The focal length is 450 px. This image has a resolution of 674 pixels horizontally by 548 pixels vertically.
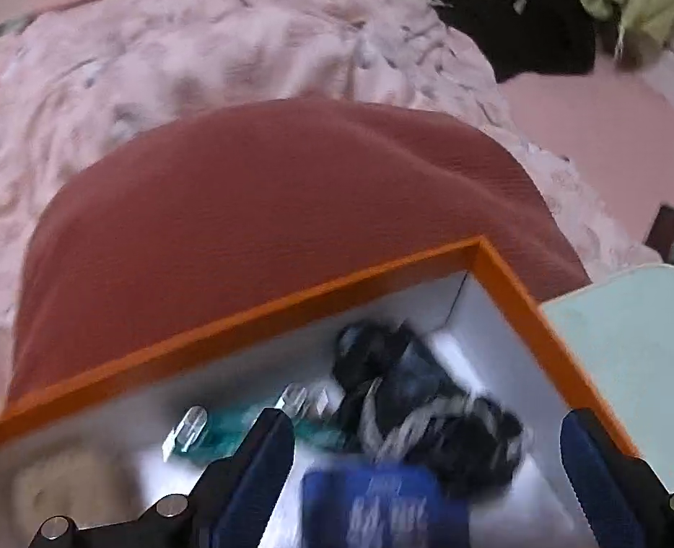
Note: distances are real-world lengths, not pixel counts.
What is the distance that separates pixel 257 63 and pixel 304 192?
0.773 feet

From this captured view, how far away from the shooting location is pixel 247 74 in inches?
14.61

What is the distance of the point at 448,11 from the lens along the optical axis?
0.77m

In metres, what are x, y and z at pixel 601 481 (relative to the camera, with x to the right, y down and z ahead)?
(0.054, 0.044, 0.073)

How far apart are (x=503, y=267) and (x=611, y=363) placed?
10.8cm

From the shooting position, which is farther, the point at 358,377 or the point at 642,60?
the point at 642,60

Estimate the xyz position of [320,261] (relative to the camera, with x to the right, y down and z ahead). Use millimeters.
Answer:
(-7, -5, 188)

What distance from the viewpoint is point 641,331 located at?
8.51 inches

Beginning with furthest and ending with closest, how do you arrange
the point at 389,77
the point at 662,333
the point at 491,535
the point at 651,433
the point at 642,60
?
the point at 642,60, the point at 389,77, the point at 662,333, the point at 651,433, the point at 491,535

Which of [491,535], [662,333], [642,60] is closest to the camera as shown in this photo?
[491,535]

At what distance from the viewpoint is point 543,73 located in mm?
705

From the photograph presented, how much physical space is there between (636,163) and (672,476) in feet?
1.86

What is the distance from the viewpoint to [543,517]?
156 millimetres

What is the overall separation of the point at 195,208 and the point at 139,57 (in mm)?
269

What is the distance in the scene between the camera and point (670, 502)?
5.7cm

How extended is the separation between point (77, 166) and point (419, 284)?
1.257 ft

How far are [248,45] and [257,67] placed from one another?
0.077 ft

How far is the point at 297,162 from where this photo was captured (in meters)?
0.21

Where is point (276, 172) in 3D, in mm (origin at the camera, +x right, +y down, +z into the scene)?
(-30, -48, 210)

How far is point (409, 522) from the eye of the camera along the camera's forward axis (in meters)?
0.14

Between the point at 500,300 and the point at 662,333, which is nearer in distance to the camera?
the point at 500,300

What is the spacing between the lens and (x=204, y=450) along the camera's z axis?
0.512ft

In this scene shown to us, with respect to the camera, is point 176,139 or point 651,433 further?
point 176,139
